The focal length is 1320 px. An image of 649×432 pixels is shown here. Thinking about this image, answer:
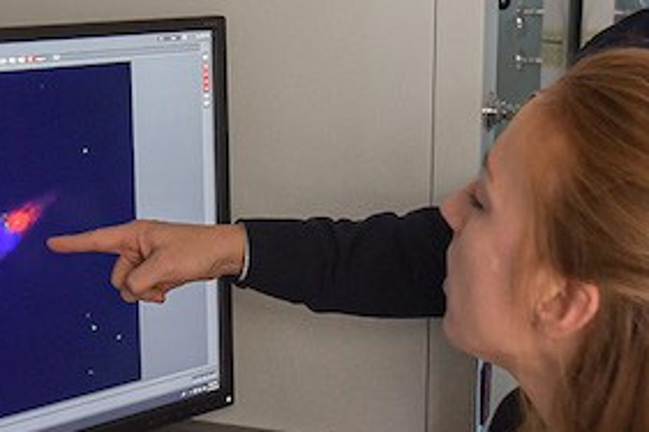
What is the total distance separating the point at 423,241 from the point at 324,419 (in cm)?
28

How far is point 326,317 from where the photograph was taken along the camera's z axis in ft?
5.09

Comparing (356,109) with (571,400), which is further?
(356,109)

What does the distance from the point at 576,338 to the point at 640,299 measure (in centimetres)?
8

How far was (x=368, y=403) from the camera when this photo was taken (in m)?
1.55

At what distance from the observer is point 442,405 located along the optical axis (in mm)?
1523

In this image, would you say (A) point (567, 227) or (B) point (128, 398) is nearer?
(A) point (567, 227)

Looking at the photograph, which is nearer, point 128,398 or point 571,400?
point 571,400

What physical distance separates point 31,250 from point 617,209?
2.23ft

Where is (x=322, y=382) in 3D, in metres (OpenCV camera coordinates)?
(0.00, 0.20, 1.56)

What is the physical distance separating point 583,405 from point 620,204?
6.3 inches

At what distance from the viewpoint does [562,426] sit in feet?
3.20

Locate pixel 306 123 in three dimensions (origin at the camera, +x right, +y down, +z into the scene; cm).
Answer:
(-2, -11, 152)

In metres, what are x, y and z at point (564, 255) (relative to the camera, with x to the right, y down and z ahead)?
(0.17, 0.03, 0.94)

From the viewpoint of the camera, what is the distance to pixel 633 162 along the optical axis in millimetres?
896

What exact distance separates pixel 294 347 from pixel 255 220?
196mm

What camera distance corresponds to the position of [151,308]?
4.75 ft

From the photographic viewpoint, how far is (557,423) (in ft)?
3.21

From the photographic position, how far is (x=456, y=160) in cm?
147

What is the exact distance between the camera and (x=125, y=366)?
4.73 ft

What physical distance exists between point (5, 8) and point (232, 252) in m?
0.44
